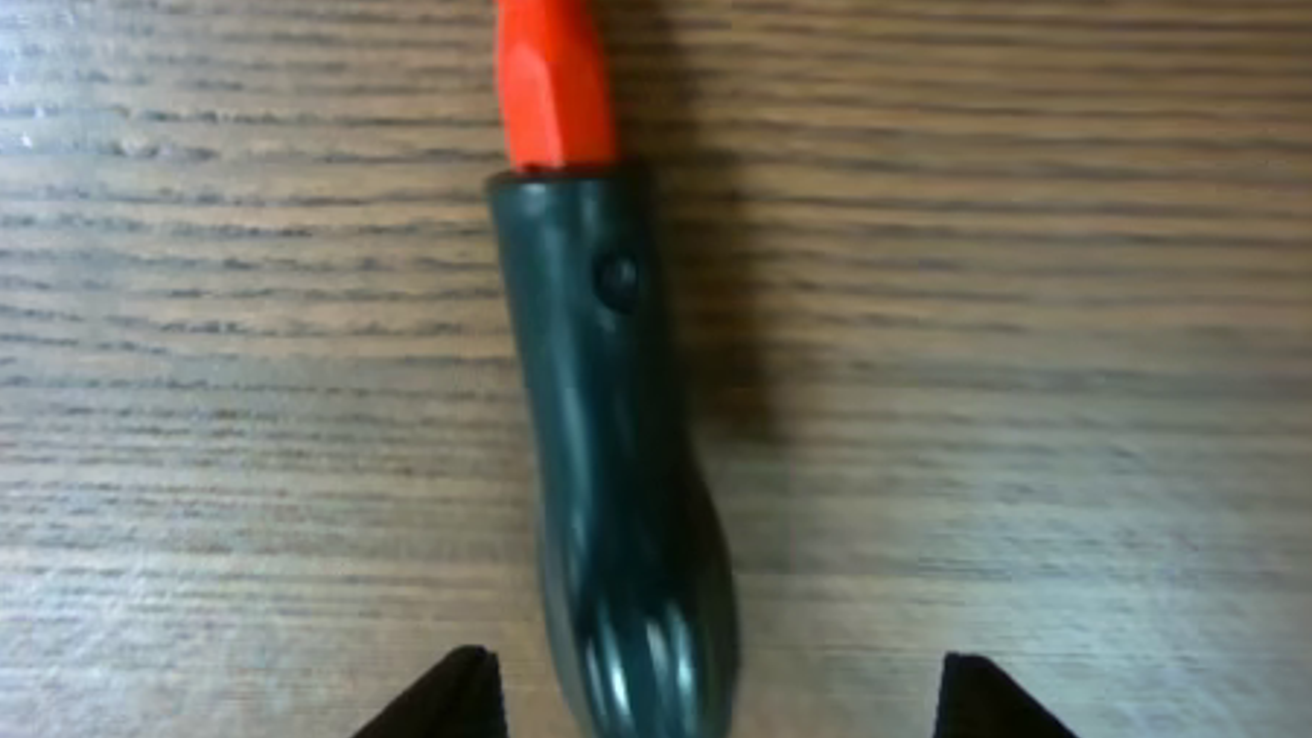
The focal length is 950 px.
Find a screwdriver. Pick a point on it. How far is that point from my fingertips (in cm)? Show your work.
Where the fingertips would meet: at (721, 696), depth: about 9.5 cm
Screwdriver: at (631, 544), depth: about 10.3 cm
Ahead = object depth - fingertip depth = 10.3 - 9.5 = 0.8 cm
Right of the fingertips: about -1.0 cm
Down from the fingertips: about -1.4 cm
Distance = sqrt(ahead^2 + right^2 + down^2) = sqrt(0.8^2 + (-1.0)^2 + (-1.4)^2) = 1.9 cm
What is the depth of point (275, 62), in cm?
10.6
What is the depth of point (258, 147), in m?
0.109
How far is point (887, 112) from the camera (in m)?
0.110
